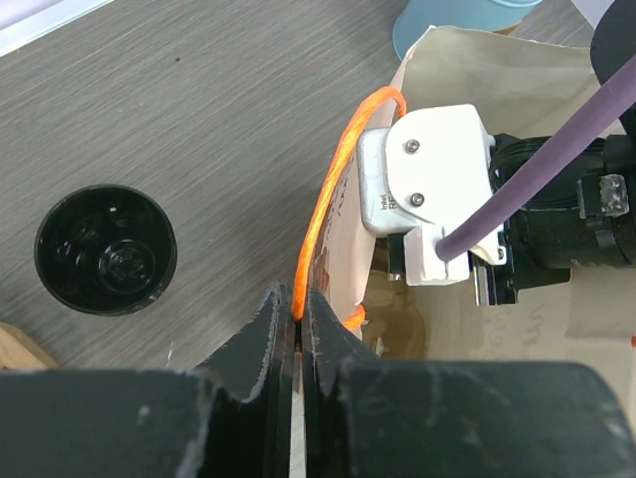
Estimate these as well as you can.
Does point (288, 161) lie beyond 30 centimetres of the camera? yes
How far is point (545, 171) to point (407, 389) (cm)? ~9.8 centimetres
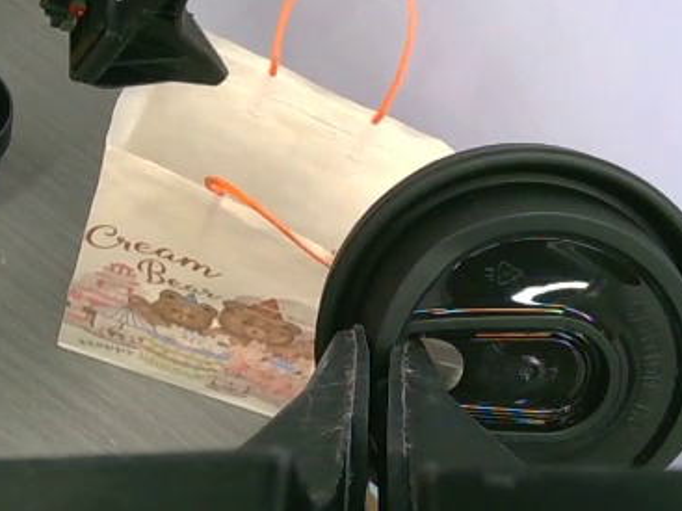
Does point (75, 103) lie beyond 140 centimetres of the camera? no
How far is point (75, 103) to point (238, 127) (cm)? ~30.8 centimetres
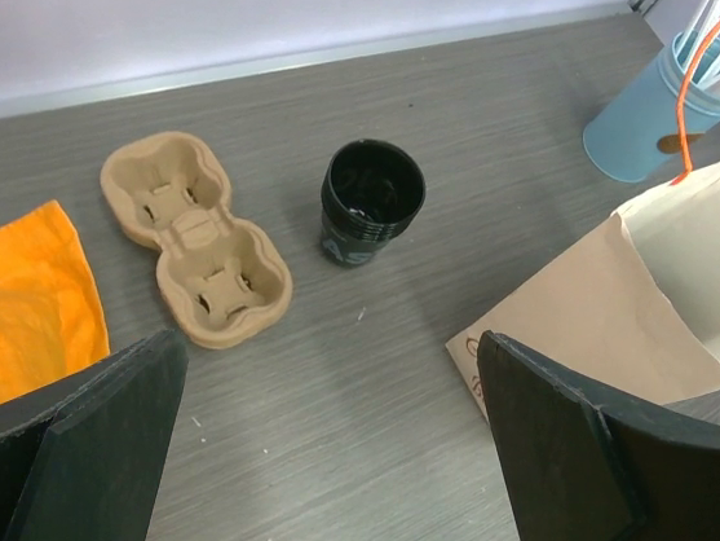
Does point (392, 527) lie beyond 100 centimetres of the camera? no
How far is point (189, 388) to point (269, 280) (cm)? ~12.3 centimetres
